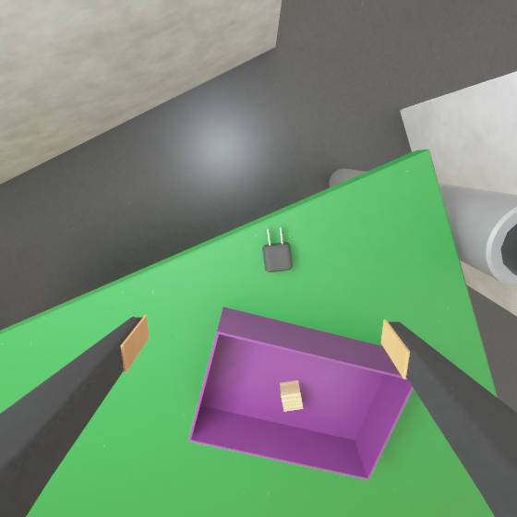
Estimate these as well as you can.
Does the bin at column 330, row 391 lie on the left-hand or right-hand side of the gripper?
right
What distance is the block at column 291, row 395 from the camera at, in inches?
15
Which is in closer range of the fingertips, the point at column 451, row 246 or the charger at column 277, row 256?
charger at column 277, row 256
What tool-frame translation puts the tip on the point at column 390, row 456, in inches?
right by 6, down by 12 and forward by 9
How much do the fingers need to go left or right to get in line with the block at column 291, row 395, in inches?
right by 1
